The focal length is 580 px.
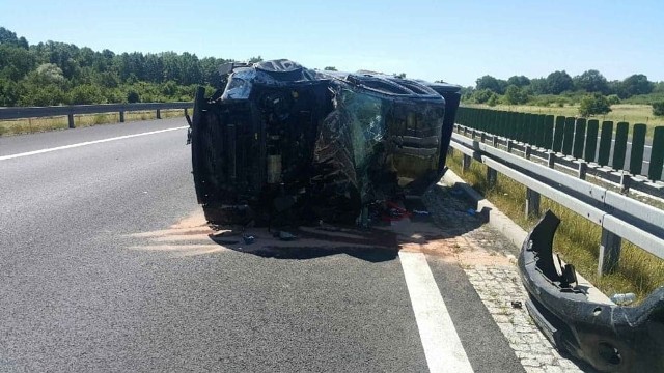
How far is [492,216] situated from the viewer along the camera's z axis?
730cm

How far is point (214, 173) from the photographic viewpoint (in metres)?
6.52

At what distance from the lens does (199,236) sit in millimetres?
6379

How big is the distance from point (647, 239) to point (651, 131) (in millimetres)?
32817

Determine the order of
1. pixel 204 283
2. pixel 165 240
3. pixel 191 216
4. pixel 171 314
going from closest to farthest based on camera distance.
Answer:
1. pixel 171 314
2. pixel 204 283
3. pixel 165 240
4. pixel 191 216

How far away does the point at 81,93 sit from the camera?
46.2 metres

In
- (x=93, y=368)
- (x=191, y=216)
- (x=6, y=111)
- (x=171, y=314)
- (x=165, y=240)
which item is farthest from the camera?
(x=6, y=111)

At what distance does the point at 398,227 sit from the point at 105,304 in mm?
3864

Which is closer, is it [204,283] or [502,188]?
[204,283]

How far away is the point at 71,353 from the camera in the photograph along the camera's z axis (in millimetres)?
3381

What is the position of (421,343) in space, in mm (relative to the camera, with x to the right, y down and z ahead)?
(567, 993, 3672)

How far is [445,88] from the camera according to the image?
8695 millimetres

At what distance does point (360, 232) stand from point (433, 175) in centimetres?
150

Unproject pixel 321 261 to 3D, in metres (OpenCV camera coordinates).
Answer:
(-0.10, 0.72, 5.57)

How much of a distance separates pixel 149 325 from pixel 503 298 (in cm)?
264

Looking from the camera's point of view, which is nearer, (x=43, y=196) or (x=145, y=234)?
(x=145, y=234)

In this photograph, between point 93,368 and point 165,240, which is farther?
point 165,240

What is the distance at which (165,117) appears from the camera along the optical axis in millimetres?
33344

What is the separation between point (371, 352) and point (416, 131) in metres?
4.13

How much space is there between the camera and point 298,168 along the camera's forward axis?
677cm

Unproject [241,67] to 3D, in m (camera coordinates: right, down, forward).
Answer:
(-1.16, -1.52, 7.42)

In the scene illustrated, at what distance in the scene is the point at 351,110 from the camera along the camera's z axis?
667 centimetres

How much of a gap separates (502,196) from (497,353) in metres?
5.70
